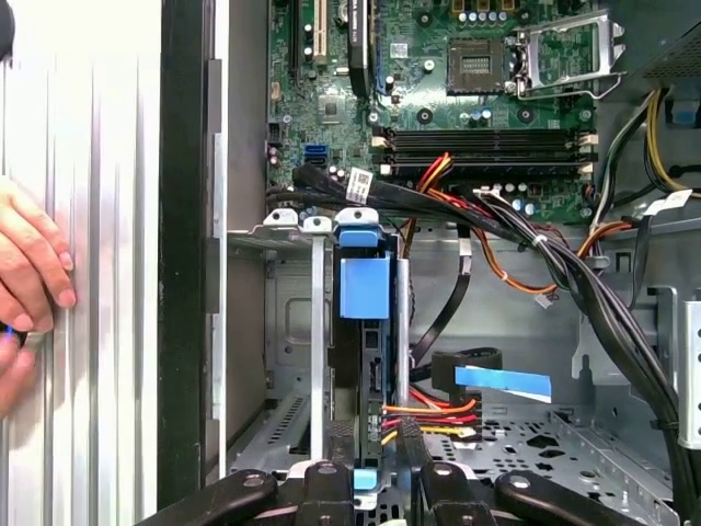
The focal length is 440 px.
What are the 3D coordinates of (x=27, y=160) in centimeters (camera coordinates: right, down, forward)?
(-27.4, -9.2, 36.8)

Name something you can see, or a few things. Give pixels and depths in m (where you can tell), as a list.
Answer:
- disk (365, 287): 0.189 m
- red-yellow wires (439, 407)

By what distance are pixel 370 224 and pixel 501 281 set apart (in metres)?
0.189

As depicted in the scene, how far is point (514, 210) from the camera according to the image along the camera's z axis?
0.884 ft

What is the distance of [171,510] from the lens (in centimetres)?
9.2

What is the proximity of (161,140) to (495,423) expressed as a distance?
290mm

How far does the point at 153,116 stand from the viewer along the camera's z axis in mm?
360

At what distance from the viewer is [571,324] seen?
33.6 cm

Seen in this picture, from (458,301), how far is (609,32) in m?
0.212

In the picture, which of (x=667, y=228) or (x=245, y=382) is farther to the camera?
(x=245, y=382)

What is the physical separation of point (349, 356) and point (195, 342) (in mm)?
66

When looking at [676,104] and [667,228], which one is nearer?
[667,228]

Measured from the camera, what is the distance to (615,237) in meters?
0.284

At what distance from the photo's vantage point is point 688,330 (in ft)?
0.580

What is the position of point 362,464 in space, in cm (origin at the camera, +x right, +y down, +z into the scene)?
(0.6, 8.6, 19.0)

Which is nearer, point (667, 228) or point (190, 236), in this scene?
point (190, 236)

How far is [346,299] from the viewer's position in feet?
0.619

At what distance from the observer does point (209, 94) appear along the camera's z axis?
0.182 m
